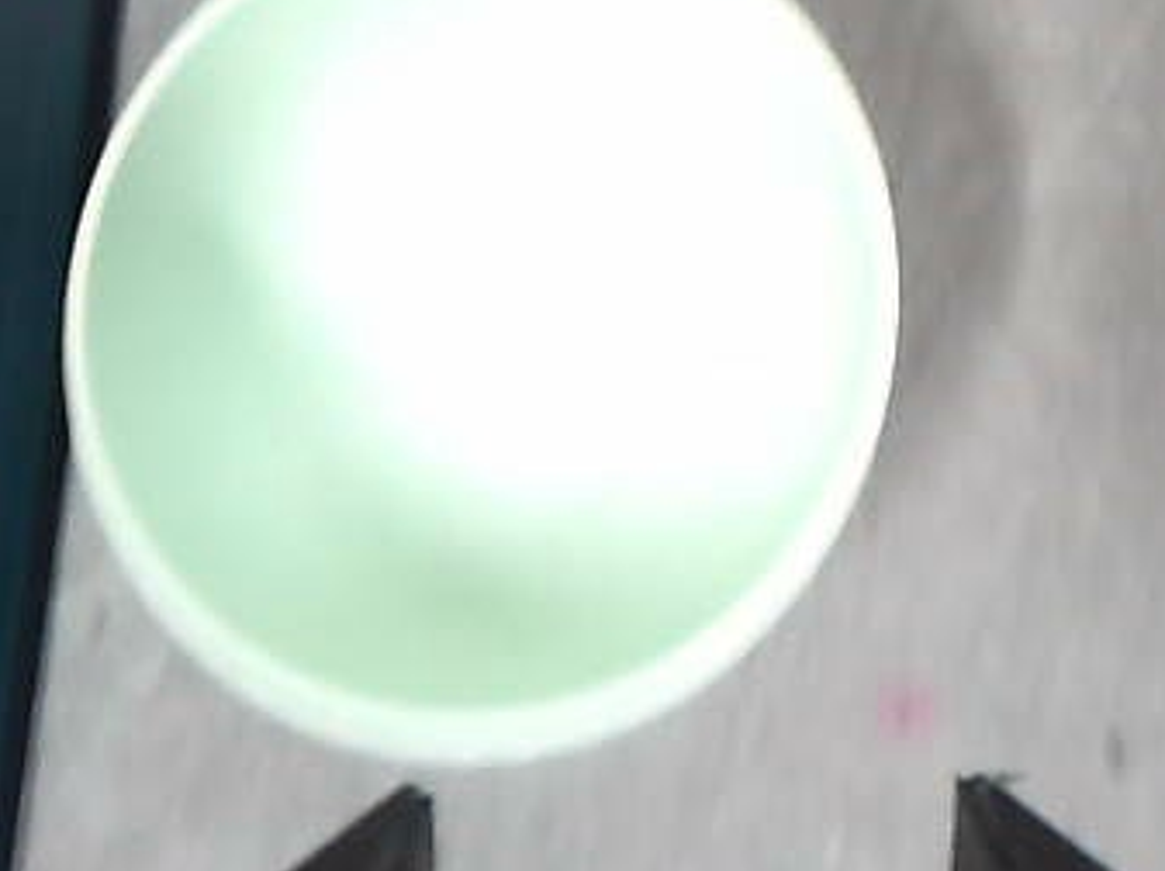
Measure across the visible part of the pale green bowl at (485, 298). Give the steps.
Real span ≈ 13.5 cm
Edges: (67, 319), (897, 319)
Span in the image = 897 - 67 = 830 px
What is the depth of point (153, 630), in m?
0.31
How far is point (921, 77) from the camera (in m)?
0.29
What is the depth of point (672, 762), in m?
0.29
